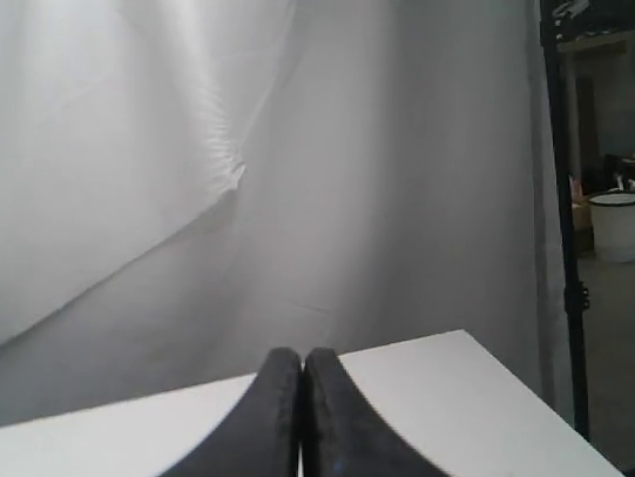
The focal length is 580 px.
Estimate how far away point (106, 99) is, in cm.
78.4
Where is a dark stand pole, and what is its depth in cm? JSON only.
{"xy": [562, 213], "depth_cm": 91.9}
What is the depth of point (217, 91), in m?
0.800
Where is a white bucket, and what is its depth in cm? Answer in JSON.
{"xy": [619, 226], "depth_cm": 250.4}
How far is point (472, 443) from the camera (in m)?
0.504
